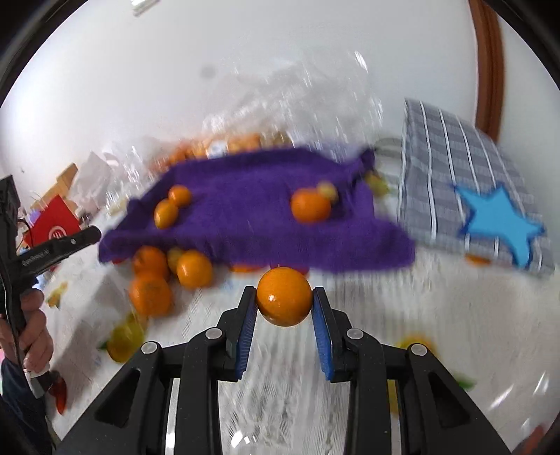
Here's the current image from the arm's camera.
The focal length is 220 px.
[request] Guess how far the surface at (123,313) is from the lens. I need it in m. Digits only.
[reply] 0.176
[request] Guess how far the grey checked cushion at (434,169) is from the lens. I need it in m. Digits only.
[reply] 0.234
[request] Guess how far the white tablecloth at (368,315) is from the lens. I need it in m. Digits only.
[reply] 0.147
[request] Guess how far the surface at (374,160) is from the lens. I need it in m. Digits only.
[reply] 0.301
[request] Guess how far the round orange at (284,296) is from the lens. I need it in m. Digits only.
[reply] 0.104
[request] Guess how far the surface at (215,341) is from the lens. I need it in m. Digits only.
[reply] 0.072
